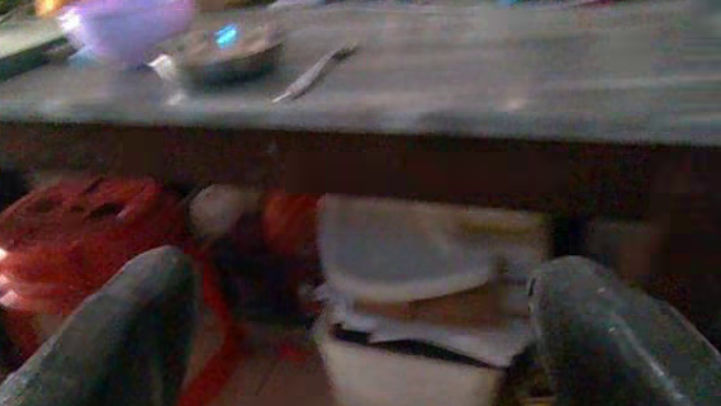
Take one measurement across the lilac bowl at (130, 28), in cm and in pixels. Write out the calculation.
Actual span ≈ 12.4 cm
Edge pixels: (72, 40), (191, 17)
Apparent span = sqrt((191 - 72)^2 + (40 - 17)^2) = 121 px
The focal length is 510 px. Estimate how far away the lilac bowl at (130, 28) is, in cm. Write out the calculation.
Distance from the camera = focal length * actual span / apparent span = 510 * 12.4 / 121 = 52.3 cm
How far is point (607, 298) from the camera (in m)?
0.079
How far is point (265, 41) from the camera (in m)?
0.481
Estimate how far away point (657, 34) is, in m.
0.457
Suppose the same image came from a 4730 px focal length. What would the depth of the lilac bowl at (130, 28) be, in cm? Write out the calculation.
Distance from the camera = focal length * actual span / apparent span = 4730 * 12.4 / 121 = 484.7 cm
